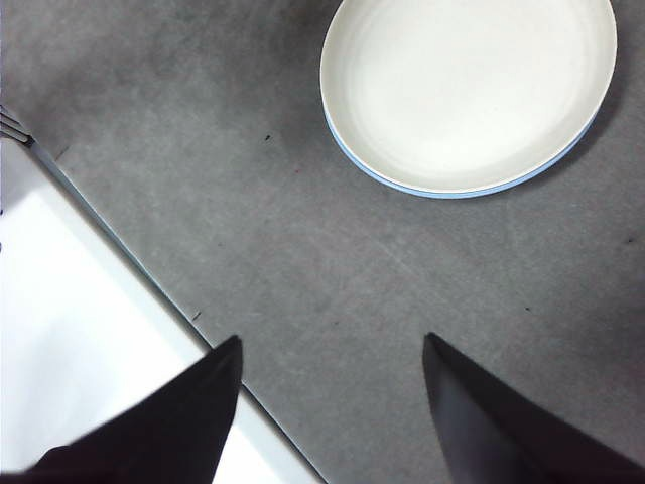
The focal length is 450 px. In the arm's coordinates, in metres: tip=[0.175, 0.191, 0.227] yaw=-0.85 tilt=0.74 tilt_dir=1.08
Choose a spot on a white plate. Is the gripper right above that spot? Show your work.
White plate: at (469, 91)
Spot straight below the gripper: (418, 374)
Error right in the picture ≈ 0.048 m
Error up in the picture ≈ 0.204 m
Picture right, in the arm's axes = (cos(yaw), sin(yaw)) = (cos(-0.85), sin(-0.85)) = (0.660, -0.751)
Picture up, in the arm's axes = (-sin(yaw), cos(yaw)) = (0.751, 0.660)
Move = error right × picture right + error up × picture up = 0.048 × (0.660, -0.751) + 0.204 × (0.751, 0.660) = (0.185, 0.099) m
Target = tip + move = (0.175, 0.191) + (0.185, 0.099) = (0.360, 0.290) m
Length of the move = √(0.185² + 0.099²) = 0.210 m
Lined up (within 0.02 m)? 0.210 ≥ 0.02, so no
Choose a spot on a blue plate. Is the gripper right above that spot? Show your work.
Blue plate: at (454, 193)
Spot straight below the gripper: (418, 374)
Error right in the picture ≈ 0.032 m
Error up in the picture ≈ 0.118 m
Picture right, in the arm's axes = (cos(yaw), sin(yaw)) = (cos(-0.85), sin(-0.85)) = (0.660, -0.751)
Picture up, in the arm's axes = (-sin(yaw), cos(yaw)) = (0.751, 0.660)
Move = error right × picture right + error up × picture up = 0.032 × (0.660, -0.751) + 0.118 × (0.751, 0.660) = (0.110, 0.054) m
Target = tip + move = (0.175, 0.191) + (0.110, 0.054) = (0.285, 0.245) m
Length of the move = √(0.110² + 0.054²) = 0.123 m
Lined up (within 0.02 m)? 0.123 ≥ 0.02, so no
